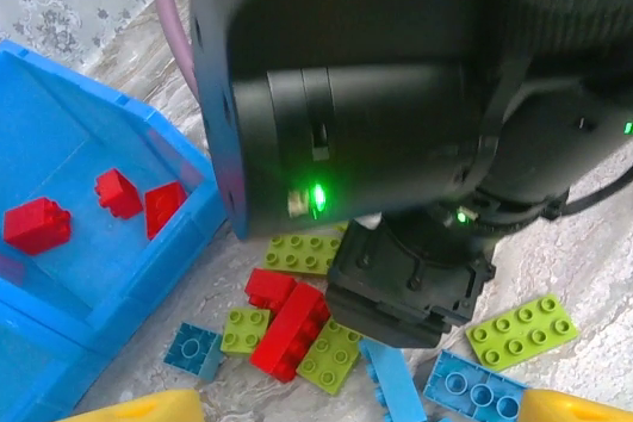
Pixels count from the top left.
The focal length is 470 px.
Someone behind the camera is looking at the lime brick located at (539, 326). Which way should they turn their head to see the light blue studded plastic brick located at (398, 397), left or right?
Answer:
Left.
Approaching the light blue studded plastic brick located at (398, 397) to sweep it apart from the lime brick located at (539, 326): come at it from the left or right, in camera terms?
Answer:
Right.
